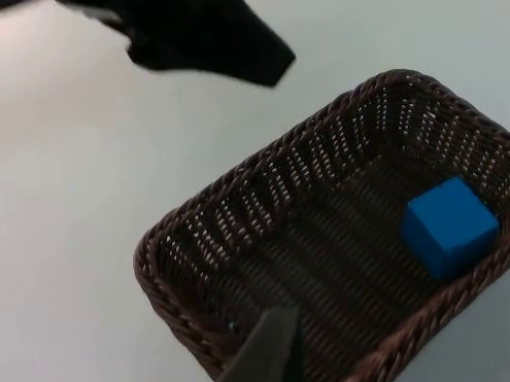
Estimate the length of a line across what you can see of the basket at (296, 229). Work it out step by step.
Actual span ≈ 18.9 cm
Opposite edges: (264, 148), (439, 330)
Apparent span = √((439 - 264)² + (330 - 148)²) = 252 px
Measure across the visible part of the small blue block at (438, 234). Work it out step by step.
Actual span ≈ 6.7 cm
Opposite edges: (415, 255), (479, 199)
Apparent span = √((479 - 415)² + (255 - 199)²) = 85 px
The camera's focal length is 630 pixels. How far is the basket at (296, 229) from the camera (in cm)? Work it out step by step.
Distance from the camera = focal length × actual span / apparent span = 630 × 18.9 / 252 = 47.2 cm
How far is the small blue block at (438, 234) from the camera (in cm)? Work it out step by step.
Distance from the camera = focal length × actual span / apparent span = 630 × 6.7 / 85 = 49.7 cm
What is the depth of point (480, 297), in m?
0.496
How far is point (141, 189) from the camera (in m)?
0.549
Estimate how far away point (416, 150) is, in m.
0.559
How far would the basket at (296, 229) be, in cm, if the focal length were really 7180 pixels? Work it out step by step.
Distance from the camera = focal length × actual span / apparent span = 7180 × 18.9 / 252 = 538.5 cm
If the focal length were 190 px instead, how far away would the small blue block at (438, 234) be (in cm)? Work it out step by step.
Distance from the camera = focal length × actual span / apparent span = 190 × 6.7 / 85 = 15.0 cm
